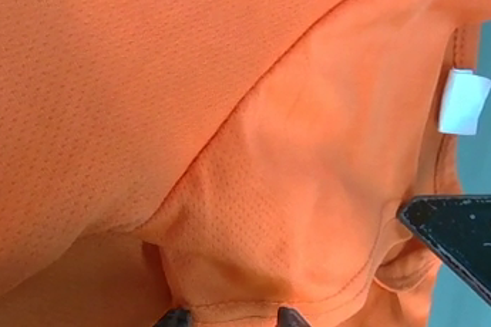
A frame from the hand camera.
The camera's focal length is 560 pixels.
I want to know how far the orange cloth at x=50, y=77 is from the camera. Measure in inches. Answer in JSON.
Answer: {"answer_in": 3.8}
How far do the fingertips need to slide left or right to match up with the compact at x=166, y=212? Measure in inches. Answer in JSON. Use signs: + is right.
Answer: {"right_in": null}
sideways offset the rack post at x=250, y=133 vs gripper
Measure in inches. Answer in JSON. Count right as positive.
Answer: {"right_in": null}
